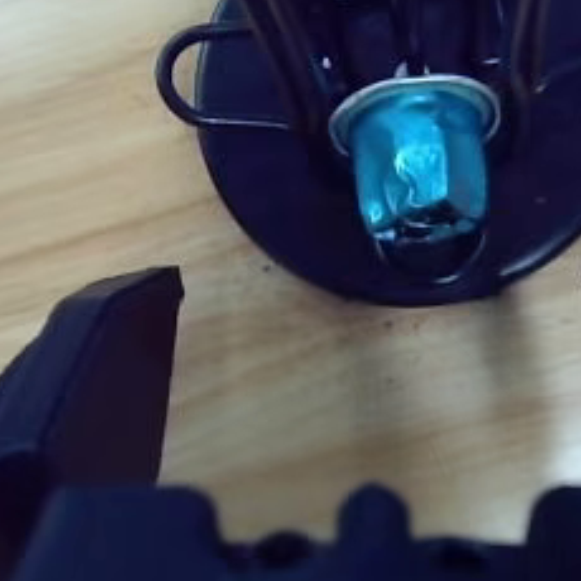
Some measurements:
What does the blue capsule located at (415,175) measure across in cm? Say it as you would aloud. Three centimetres.
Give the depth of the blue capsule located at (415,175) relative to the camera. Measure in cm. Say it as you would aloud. Fifteen centimetres.
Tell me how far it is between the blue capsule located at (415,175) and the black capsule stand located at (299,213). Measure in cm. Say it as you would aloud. Five centimetres.
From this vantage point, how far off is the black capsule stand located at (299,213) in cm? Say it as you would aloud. Eighteen centimetres.
